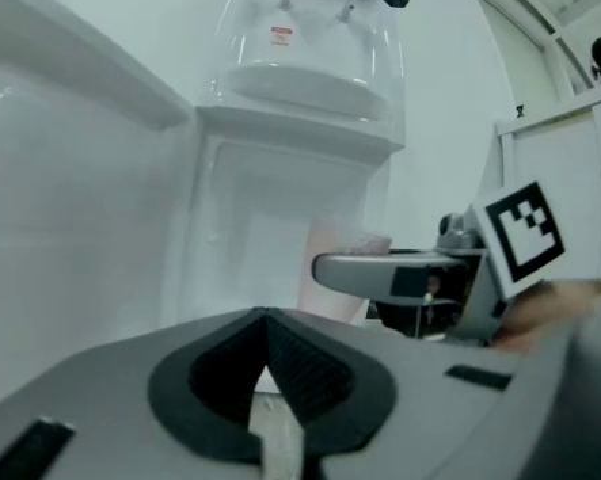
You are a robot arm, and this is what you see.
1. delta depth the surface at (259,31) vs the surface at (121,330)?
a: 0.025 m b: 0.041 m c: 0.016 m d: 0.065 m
b
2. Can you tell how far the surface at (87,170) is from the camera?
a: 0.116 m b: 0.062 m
a
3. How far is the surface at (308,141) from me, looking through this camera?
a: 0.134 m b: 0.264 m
b
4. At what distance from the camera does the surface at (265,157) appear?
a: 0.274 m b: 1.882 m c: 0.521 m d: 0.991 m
a
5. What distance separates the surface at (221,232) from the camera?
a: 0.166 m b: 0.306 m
b
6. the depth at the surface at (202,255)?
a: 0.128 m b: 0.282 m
b
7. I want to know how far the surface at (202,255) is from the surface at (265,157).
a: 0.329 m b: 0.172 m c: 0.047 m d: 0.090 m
b
